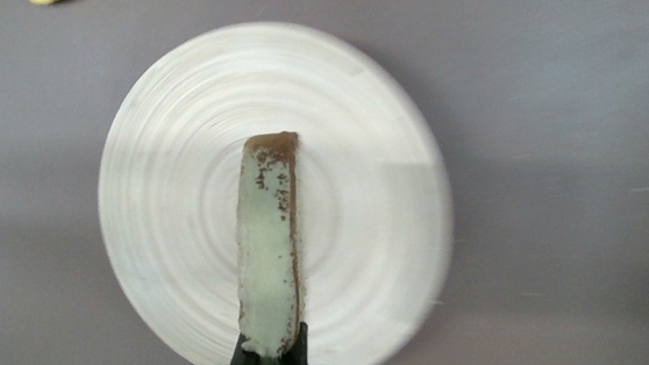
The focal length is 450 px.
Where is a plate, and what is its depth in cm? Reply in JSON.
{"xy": [375, 198], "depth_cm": 35.4}
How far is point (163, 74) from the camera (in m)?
0.379
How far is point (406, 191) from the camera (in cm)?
34.2
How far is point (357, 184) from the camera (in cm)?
35.8
